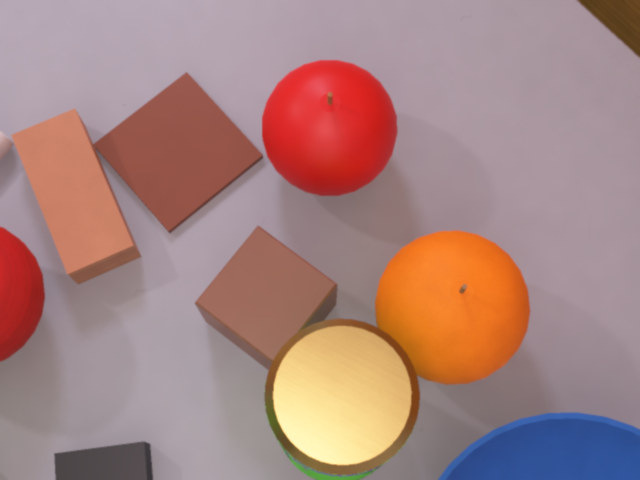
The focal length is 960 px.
I'm trying to tell which is farther from the camera, the spot at pixel (x=5, y=15) or the can at pixel (x=341, y=399).

spot at pixel (x=5, y=15)

Work out how far the block at pixel (x=75, y=196) is from the camera's viewpoint. I need it in cm.

53

How far is the spot at pixel (x=495, y=246) away from the block at pixel (x=75, y=196) in cm?

23

